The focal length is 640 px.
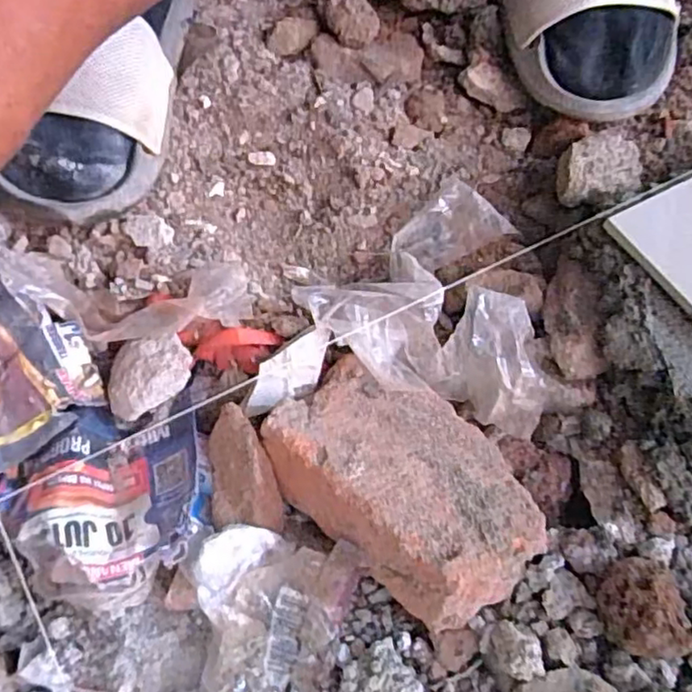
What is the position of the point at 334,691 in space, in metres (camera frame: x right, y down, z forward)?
(-0.005, 0.150, 0.279)

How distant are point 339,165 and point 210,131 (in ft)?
0.307

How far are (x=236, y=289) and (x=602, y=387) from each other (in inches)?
7.75

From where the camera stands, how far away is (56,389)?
0.314 meters

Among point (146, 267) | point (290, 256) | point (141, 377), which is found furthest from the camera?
point (290, 256)

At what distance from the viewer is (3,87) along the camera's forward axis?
207 mm

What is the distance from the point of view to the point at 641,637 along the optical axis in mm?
257

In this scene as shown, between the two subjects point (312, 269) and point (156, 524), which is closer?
point (156, 524)

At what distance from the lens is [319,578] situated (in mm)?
286

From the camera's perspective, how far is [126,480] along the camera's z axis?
304 mm

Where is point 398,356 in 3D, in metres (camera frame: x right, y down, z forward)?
(0.028, 0.006, 0.337)

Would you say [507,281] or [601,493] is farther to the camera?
[507,281]

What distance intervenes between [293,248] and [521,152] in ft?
0.539

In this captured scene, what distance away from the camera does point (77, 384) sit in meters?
0.325

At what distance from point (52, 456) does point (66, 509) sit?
34 mm

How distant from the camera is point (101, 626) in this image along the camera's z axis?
285 mm

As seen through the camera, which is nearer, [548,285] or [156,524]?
[156,524]

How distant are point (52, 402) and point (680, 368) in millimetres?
300

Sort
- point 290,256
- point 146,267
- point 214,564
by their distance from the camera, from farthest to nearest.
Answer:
point 290,256 → point 146,267 → point 214,564

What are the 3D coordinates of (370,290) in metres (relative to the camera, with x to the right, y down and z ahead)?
(0.013, -0.029, 0.342)

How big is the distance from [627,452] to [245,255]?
23.3 cm

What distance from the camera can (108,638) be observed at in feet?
0.927

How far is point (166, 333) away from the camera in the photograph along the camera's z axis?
0.324 metres
